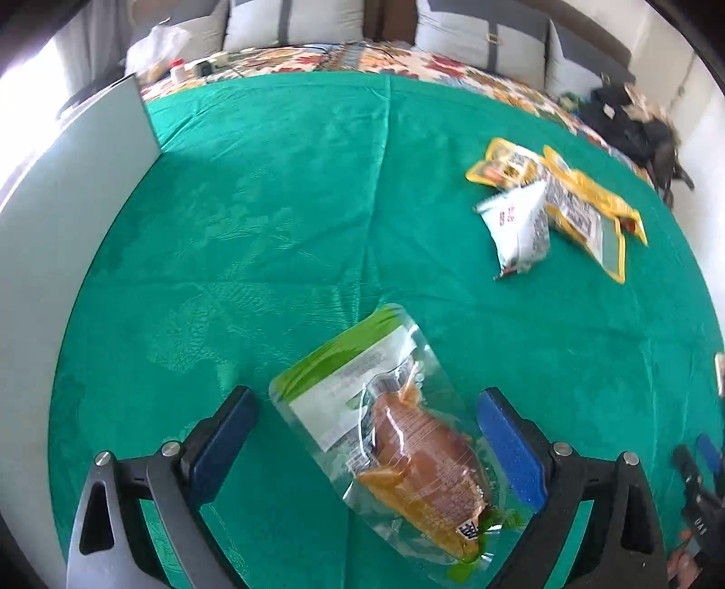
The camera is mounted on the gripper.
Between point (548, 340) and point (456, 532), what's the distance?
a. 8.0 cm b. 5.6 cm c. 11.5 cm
c
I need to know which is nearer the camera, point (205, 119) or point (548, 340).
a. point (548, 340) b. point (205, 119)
a
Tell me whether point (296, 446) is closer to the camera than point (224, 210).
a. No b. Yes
b
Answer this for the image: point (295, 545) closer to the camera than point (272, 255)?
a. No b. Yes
b
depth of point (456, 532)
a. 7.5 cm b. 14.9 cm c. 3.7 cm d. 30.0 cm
a
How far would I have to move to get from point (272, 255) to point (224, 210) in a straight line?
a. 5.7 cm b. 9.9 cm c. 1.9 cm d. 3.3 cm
a
